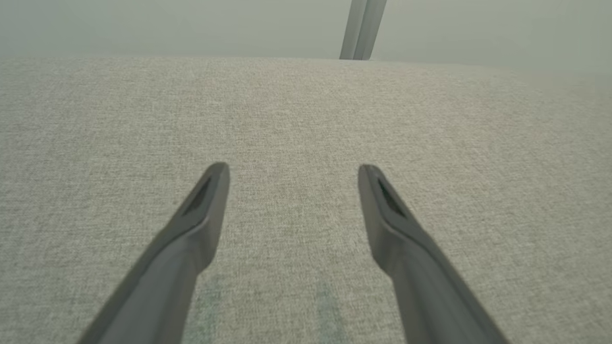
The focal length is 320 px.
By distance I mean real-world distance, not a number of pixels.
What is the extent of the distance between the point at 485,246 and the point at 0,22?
747mm

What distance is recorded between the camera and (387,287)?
0.482ft

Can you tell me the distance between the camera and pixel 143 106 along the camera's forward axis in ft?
0.725

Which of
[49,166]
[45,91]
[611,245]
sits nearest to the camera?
[49,166]

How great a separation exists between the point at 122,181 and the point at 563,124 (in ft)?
1.154

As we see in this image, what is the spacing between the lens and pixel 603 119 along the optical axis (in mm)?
317

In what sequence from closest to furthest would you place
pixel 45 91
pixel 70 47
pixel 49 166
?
pixel 49 166
pixel 45 91
pixel 70 47

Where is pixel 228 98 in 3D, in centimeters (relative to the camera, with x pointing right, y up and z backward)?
(-6.0, 5.8, -24.4)

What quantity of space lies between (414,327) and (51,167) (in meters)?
0.193

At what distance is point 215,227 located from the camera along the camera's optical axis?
0.086 meters

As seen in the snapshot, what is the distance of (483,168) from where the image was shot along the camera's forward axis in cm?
22.0

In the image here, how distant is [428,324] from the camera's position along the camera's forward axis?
0.065 meters

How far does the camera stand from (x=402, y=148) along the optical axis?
224 millimetres

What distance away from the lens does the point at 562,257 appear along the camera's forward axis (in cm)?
17.5

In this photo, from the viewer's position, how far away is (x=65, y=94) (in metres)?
0.221

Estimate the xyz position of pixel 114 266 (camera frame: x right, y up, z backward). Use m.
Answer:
(-0.082, -0.041, -0.132)

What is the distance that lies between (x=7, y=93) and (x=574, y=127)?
1.526 ft

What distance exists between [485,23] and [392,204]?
773 mm

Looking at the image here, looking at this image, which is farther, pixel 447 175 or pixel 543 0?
pixel 543 0

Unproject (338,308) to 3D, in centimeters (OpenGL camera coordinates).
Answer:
(1.3, -5.6, -13.6)

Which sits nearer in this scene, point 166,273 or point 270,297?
point 166,273

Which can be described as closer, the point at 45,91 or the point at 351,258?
the point at 351,258

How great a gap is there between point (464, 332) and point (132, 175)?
0.551ft
